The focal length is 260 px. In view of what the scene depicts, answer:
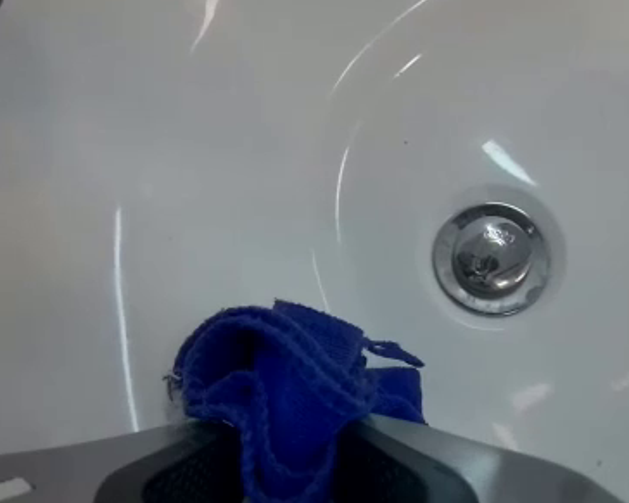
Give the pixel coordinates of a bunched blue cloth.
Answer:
[280, 386]

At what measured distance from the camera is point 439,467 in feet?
0.163

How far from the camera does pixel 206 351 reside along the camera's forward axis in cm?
8.2

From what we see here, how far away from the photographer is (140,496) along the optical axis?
36mm

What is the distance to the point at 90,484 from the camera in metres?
0.034

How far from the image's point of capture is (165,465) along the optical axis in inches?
1.89

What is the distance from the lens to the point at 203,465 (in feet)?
0.195

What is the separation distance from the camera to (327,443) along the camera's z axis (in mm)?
70

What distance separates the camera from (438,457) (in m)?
0.053
